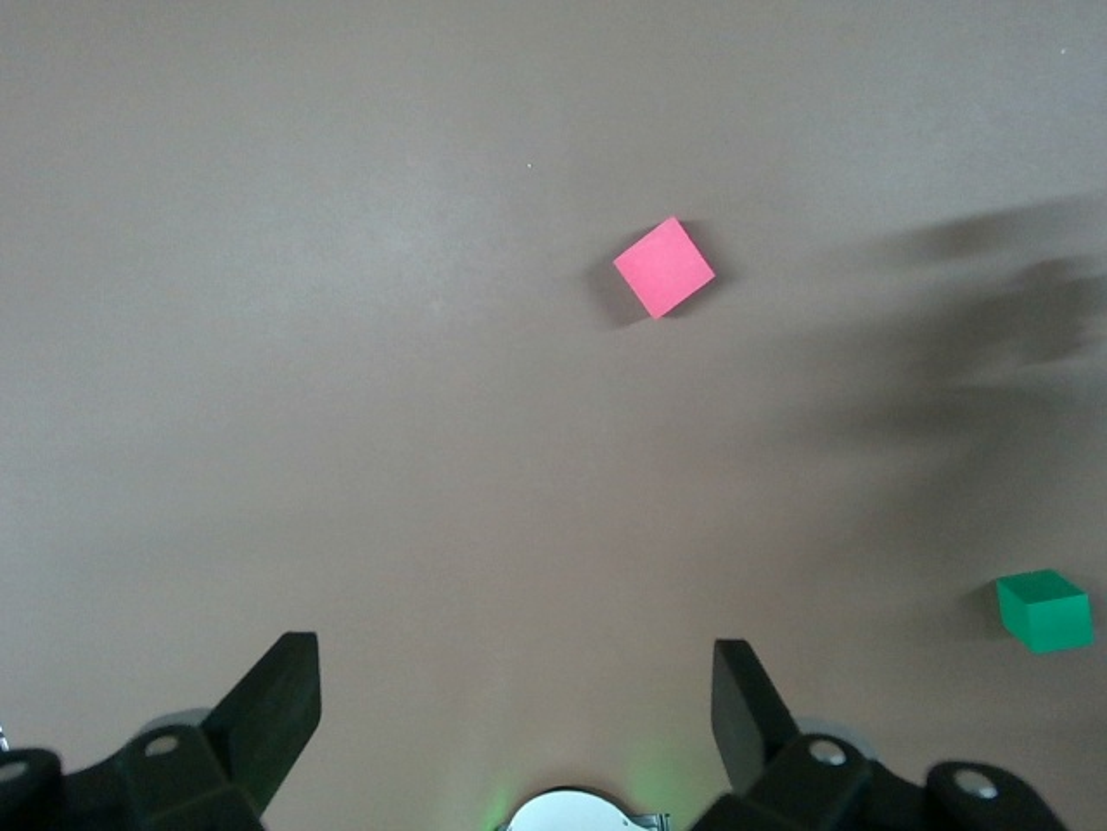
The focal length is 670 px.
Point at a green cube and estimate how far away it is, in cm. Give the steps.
Location: (1043, 611)
Opposite edges: (1039, 572), (1051, 651)
Size in the image = sqrt((1051 - 1039)^2 + (651 - 572)^2) = 80 px
Real size ≈ 6.8 cm
Depth = focal length * real size / size in the image = 670 * 6.8 / 80 = 57.0 cm
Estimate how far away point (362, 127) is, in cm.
59.1
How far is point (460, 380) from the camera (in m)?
0.63
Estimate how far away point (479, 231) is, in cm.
60.1
